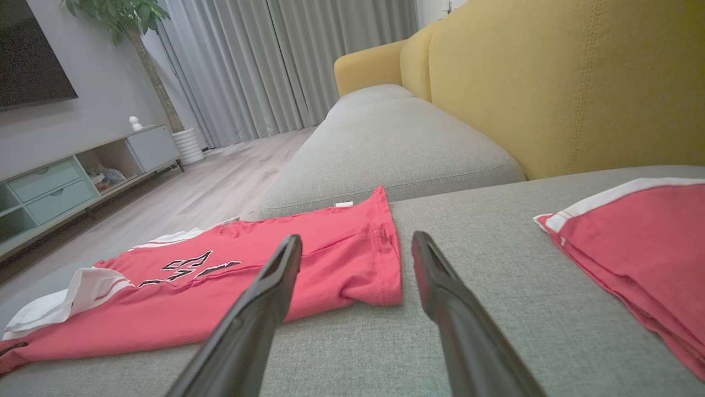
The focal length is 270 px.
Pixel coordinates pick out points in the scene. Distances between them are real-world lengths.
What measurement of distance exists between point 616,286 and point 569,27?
0.41 metres

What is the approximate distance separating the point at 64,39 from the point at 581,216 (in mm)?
3415

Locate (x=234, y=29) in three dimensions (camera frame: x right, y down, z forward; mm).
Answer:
(-1348, -2183, 3040)

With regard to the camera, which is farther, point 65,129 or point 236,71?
point 236,71

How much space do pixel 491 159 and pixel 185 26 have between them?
3954mm

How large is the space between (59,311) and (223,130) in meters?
3.84

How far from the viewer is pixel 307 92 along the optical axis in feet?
10.96

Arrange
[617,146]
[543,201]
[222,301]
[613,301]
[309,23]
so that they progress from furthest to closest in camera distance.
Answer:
1. [309,23]
2. [617,146]
3. [543,201]
4. [222,301]
5. [613,301]

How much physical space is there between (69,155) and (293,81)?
2.33 metres

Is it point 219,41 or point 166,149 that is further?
point 219,41

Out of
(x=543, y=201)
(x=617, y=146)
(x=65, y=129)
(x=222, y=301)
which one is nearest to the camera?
(x=222, y=301)

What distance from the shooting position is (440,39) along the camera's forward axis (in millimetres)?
1067

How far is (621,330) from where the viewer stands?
14.7cm

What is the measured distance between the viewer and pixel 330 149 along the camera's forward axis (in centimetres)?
70.8

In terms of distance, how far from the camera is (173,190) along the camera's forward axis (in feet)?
7.23

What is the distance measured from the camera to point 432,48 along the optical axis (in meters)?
1.22

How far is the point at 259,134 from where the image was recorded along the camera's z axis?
360.2 centimetres

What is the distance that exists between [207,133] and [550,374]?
421.7cm

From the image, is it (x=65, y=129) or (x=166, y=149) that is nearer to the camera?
(x=65, y=129)

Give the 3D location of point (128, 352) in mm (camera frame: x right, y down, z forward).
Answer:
(-181, 106, 212)

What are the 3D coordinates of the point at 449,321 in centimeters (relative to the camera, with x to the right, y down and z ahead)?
(2.6, 2.7, 7.4)

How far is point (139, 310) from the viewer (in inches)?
9.68

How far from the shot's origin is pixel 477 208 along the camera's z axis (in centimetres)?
29.9
